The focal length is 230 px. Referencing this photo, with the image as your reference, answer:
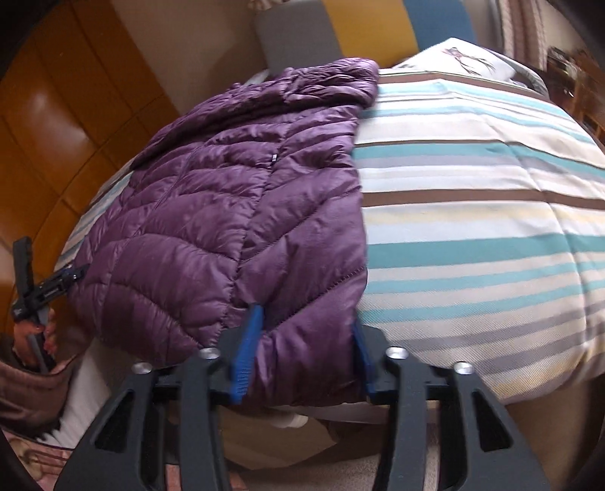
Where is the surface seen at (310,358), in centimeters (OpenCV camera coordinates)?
(0.4, 4.8, 9.8)

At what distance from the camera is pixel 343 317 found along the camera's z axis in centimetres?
10.3

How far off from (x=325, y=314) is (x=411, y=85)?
1.322 feet

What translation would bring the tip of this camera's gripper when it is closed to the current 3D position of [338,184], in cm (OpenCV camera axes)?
(2.2, -8.1, 1.7)

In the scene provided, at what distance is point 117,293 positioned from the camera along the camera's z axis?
0.474ft

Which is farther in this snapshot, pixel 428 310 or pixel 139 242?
pixel 139 242

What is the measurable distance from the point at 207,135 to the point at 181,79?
1.589 meters

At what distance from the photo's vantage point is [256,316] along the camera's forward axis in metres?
0.109

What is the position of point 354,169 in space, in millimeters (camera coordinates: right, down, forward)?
(37, -59, 156)

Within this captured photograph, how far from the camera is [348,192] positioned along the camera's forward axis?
5.67 inches

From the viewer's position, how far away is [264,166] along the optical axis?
0.667ft

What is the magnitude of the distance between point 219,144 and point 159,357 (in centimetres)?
26.2

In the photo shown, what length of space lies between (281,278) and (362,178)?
0.115 meters

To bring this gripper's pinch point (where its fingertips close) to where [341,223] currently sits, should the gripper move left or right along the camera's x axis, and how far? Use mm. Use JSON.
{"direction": "right", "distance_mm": 20}

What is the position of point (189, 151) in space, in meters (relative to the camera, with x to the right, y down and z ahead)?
(-0.164, -0.147, 0.290)

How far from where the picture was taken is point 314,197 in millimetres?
145

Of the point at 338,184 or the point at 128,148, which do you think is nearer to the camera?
the point at 338,184

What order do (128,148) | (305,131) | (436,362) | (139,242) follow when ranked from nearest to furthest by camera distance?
(436,362) < (139,242) < (305,131) < (128,148)

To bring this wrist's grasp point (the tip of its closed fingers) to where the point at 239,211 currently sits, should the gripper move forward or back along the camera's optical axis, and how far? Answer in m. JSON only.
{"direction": "forward", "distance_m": 0.033}

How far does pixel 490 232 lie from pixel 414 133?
0.474ft

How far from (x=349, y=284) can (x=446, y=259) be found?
63mm

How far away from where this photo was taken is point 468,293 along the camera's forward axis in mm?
103

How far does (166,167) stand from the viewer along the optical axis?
0.270 m

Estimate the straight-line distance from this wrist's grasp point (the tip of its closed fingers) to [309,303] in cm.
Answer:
1.6

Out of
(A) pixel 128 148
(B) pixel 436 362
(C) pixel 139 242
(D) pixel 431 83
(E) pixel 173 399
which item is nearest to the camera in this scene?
(E) pixel 173 399

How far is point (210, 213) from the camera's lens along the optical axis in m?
0.168

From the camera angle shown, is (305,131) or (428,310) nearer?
(428,310)
